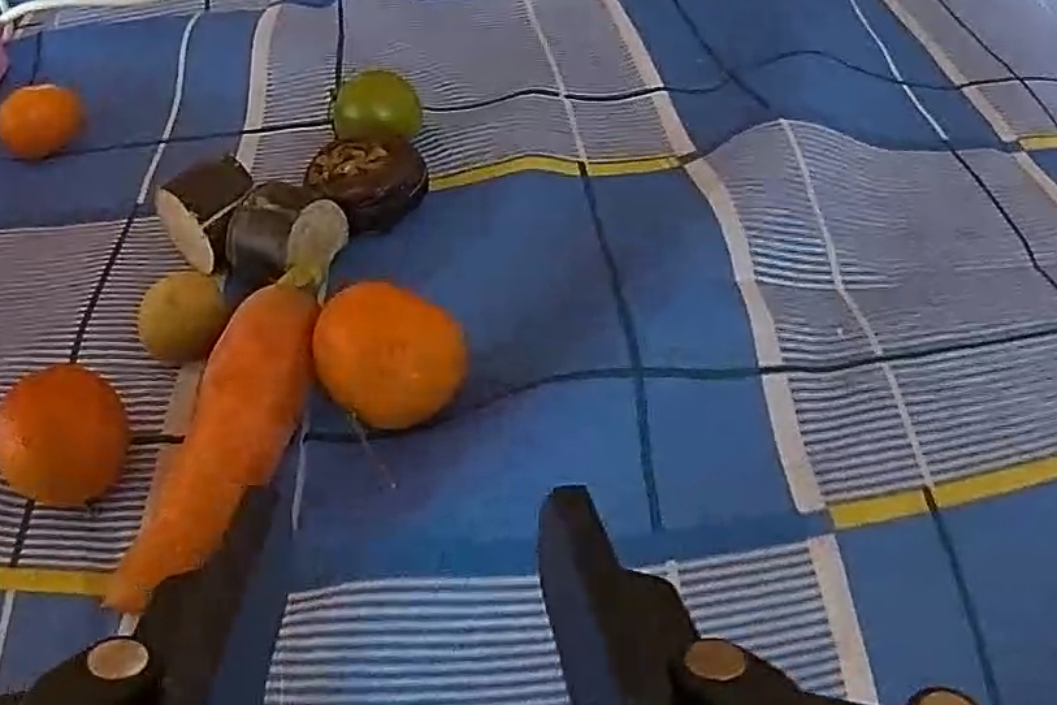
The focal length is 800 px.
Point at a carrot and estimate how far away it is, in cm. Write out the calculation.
Position in the image: (260, 368)
Endpoints: (187, 429), (275, 468)
Apparent size = sqrt((275 - 187)**2 + (468 - 429)**2) = 96 px
Real size ~ 2.5 cm
Depth = focal length * real size / apparent size = 800 * 2.5 / 96 = 20.8 cm
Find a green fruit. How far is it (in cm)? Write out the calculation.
Position in the image: (376, 103)
Endpoints: (333, 104), (420, 104)
Apparent size = 420 - 333 = 87 px
Real size ~ 3.2 cm
Depth = focal length * real size / apparent size = 800 * 3.2 / 87 = 29.4 cm
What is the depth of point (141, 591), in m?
0.175
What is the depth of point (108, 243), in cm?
28.2
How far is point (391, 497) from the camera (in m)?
0.193
